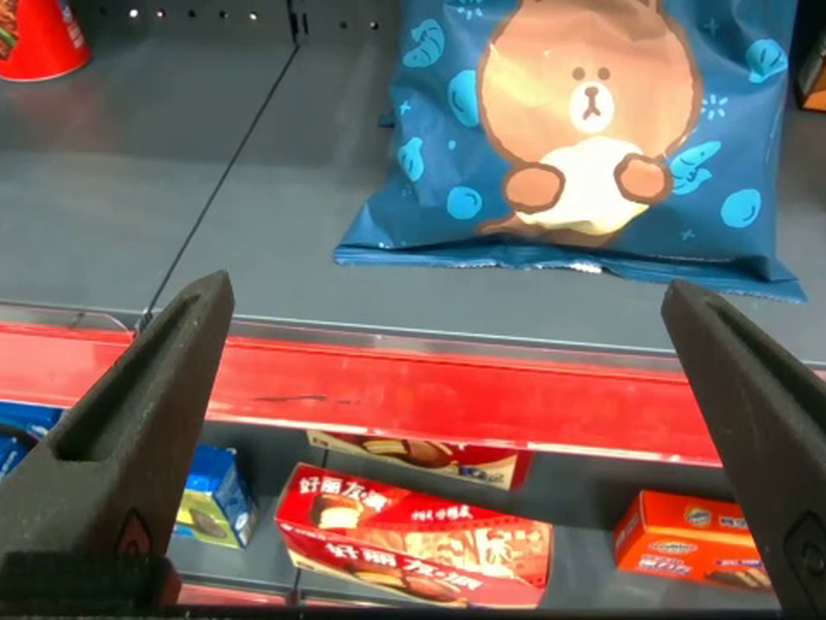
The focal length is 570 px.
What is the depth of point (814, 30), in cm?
34.2
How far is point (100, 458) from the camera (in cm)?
7.8
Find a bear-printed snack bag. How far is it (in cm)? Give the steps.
Pixel: (589, 109)
Edges: (394, 149), (778, 149)
Size in pixels = 778 - 394 = 384 px
Real size ≈ 14.6 cm
Depth = focal length × real size / size in pixels = 570 × 14.6 / 384 = 21.7 cm
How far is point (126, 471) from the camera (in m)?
0.07
